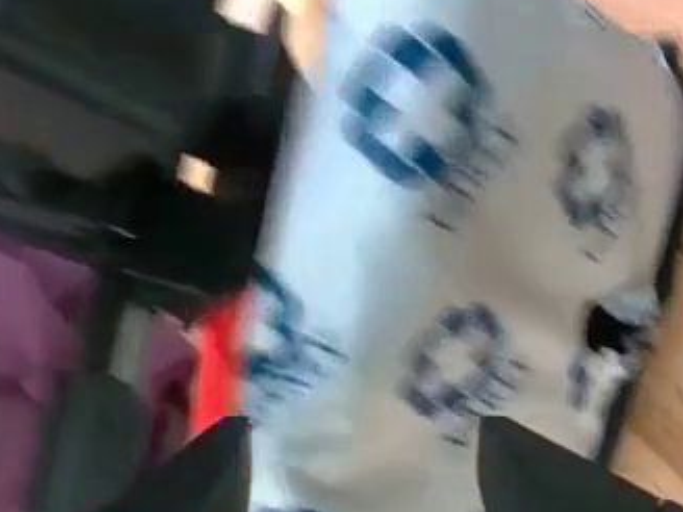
(1) which way to nudge the arm for the maroon cloth at x=23, y=288, left or right
Solution: left
(2) The maroon cloth at x=23, y=288: still ahead of the fingertips after they advance 20 inches in the direction they face?
Solution: nope
